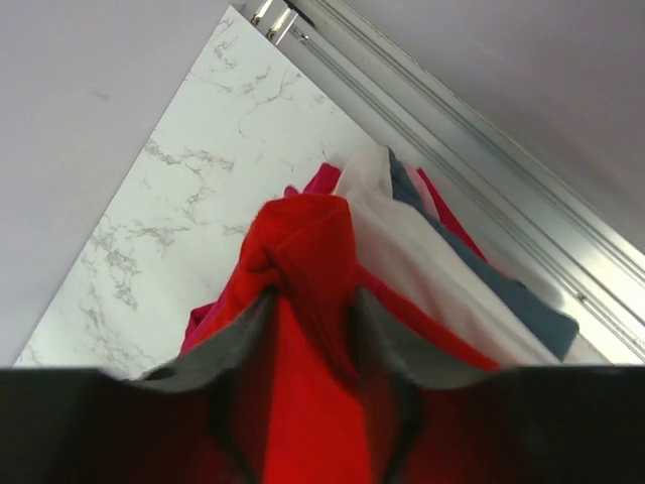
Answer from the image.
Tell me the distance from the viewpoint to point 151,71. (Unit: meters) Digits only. 0.437
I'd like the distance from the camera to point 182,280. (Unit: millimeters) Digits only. 478
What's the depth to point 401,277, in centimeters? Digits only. 23.6
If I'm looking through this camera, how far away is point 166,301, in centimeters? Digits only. 49.2
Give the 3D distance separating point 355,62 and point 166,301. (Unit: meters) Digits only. 0.356
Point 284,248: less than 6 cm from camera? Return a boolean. False
